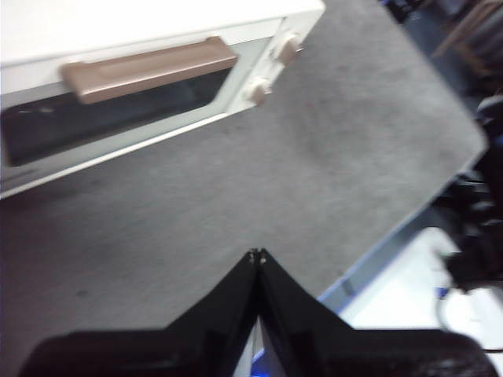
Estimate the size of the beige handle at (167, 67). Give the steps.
True span ≈ 13.1 cm
Edge pixels: (68, 85), (235, 55)
Apparent span = √((235 − 68)² + (85 − 55)²) = 170 px
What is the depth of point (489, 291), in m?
0.611
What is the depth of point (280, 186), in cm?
51.3
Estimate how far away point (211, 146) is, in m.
0.491
